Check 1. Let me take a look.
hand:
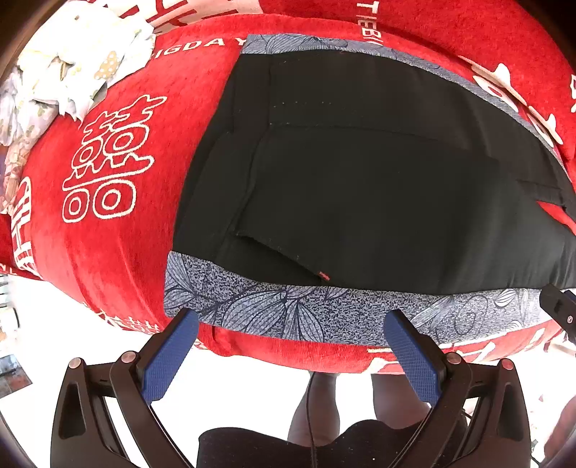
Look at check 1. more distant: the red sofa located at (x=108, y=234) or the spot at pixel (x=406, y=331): The red sofa located at (x=108, y=234).
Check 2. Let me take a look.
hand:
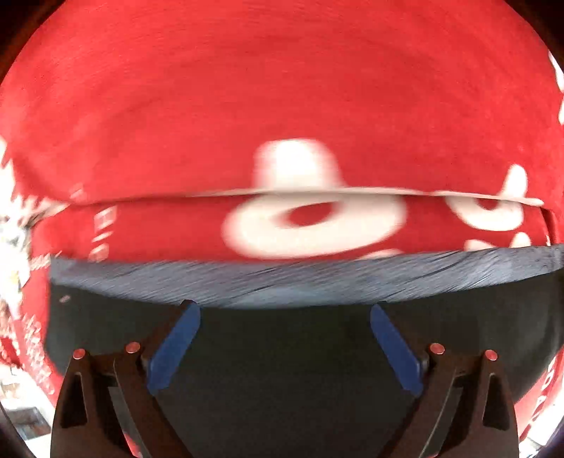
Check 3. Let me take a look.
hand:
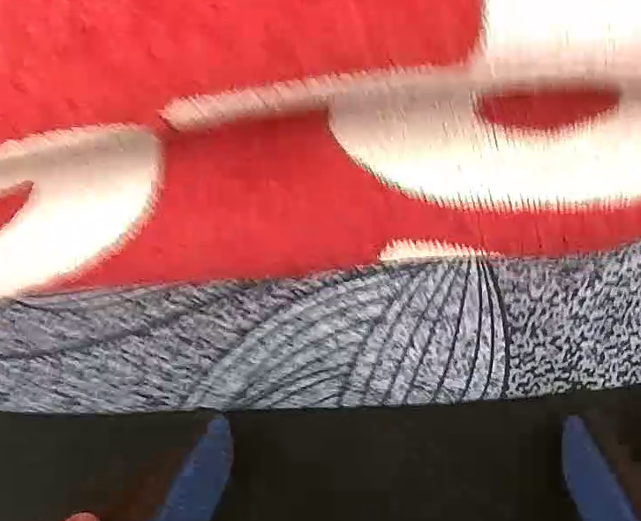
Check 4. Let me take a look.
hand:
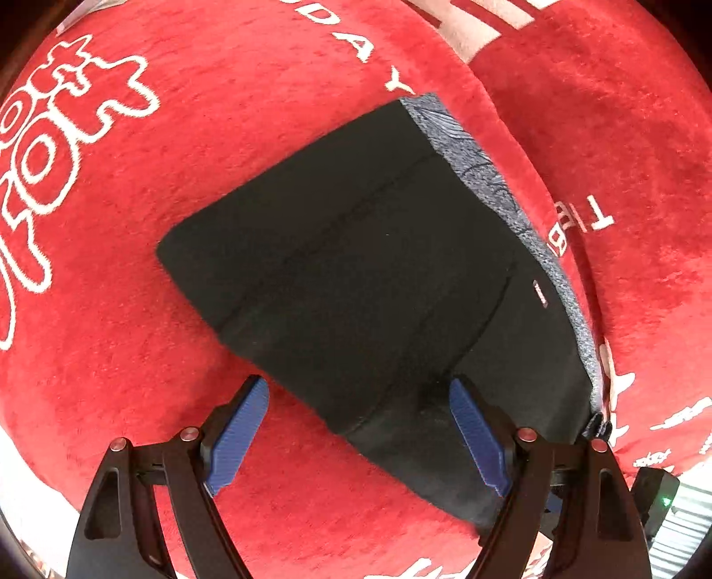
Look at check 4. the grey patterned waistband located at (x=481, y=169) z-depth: 16.3 cm.
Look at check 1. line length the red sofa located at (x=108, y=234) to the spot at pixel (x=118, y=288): 6.4 cm.
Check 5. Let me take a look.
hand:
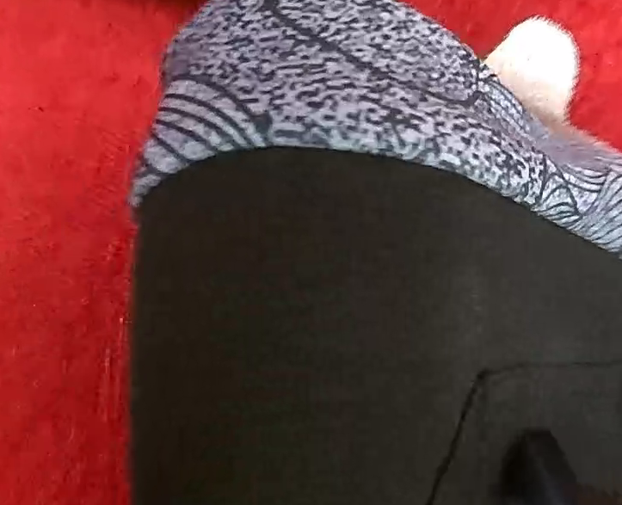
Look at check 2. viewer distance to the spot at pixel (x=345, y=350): 12.7 cm.
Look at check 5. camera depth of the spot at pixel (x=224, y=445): 8.0 cm.
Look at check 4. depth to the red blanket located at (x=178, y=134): 9.1 cm.
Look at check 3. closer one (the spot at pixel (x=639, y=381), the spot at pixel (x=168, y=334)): The spot at pixel (x=639, y=381).
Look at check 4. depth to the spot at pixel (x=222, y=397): 11.3 cm.
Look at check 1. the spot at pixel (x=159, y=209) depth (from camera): 19.1 cm.
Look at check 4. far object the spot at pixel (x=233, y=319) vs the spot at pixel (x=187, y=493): The spot at pixel (x=233, y=319).
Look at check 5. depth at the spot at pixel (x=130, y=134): 17.8 cm.
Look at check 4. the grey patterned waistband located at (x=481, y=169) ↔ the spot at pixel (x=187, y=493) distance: 22.3 cm.
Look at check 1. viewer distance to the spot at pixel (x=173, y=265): 16.4 cm.
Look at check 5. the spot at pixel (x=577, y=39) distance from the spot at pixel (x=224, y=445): 19.1 cm.
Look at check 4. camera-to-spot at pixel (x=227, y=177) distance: 10.6 cm.
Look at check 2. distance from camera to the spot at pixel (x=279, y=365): 12.7 cm.
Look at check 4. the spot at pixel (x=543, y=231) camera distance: 21.9 cm.
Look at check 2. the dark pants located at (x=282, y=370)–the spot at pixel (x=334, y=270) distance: 7.6 cm.
